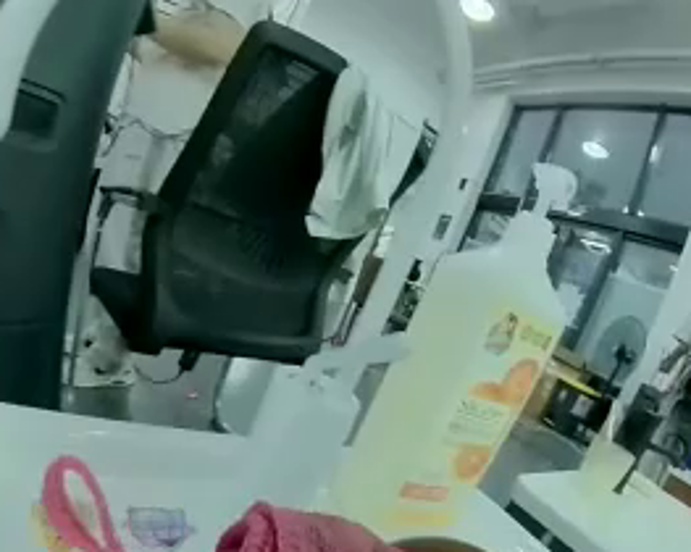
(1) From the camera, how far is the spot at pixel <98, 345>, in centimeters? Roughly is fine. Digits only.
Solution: 121
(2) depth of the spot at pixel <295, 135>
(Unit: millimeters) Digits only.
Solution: 734
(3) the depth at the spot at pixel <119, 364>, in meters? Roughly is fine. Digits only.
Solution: 1.27
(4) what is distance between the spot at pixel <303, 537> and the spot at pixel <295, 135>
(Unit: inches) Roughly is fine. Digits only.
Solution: 29
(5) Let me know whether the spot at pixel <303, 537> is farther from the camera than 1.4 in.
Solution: yes
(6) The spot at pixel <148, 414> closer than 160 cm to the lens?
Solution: yes
